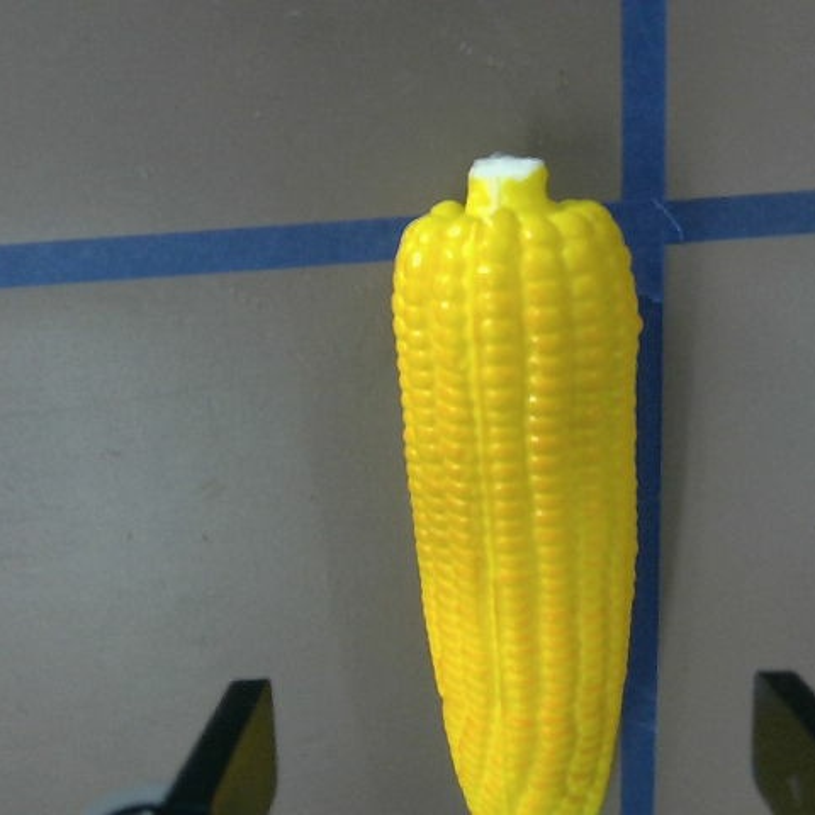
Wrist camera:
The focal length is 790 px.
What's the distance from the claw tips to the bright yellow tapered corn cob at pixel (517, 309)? Something like 8 cm.
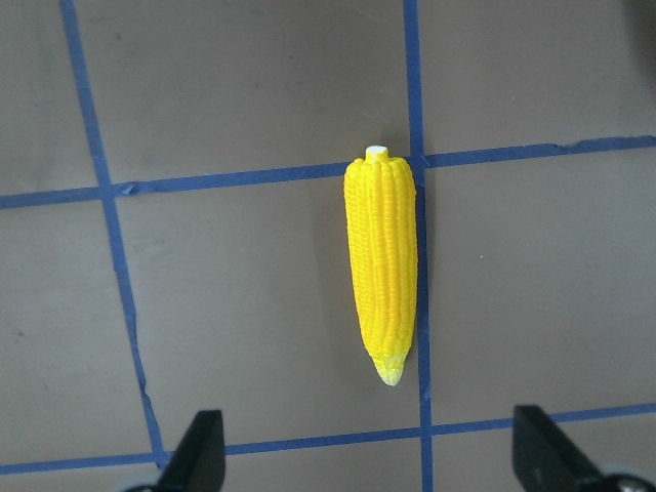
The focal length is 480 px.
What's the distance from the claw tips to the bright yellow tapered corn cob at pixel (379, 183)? Something like 19 cm.
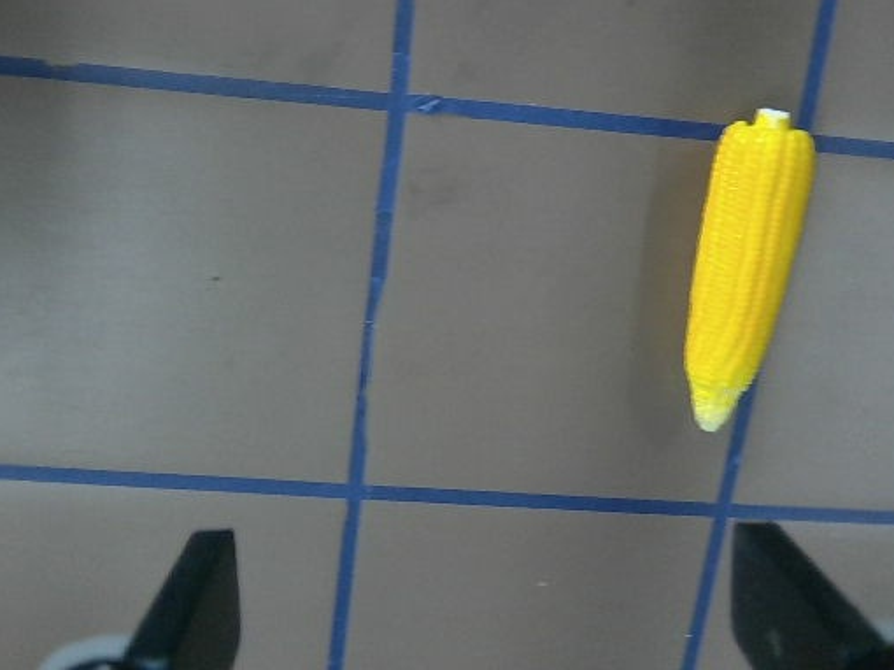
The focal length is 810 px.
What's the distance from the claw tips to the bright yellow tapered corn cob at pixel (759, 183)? Something like 33 cm.
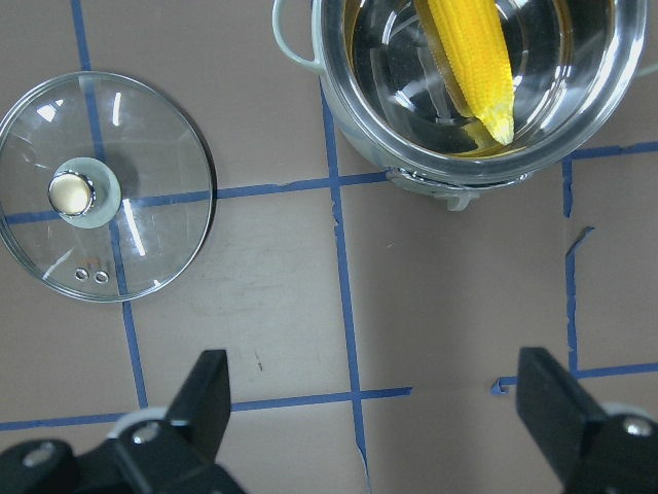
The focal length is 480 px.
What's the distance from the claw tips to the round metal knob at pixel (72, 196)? Something like 39 cm.
